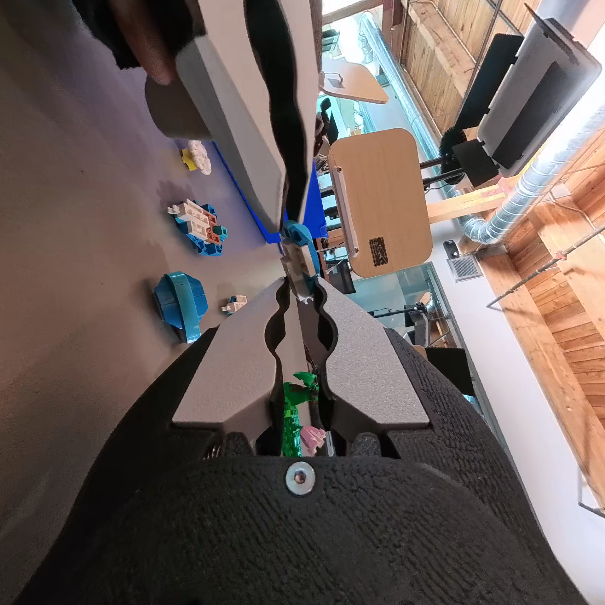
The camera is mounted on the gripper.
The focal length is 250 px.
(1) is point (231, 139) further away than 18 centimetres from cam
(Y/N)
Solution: N
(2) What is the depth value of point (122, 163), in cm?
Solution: Around 13.3 centimetres.
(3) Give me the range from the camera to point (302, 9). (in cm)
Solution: Depth: 10.1 centimetres.
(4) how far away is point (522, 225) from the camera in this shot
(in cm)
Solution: Close to 344.8 centimetres.
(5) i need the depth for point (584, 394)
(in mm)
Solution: Its depth is about 3102 millimetres.
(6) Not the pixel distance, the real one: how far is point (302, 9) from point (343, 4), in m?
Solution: 7.003 metres
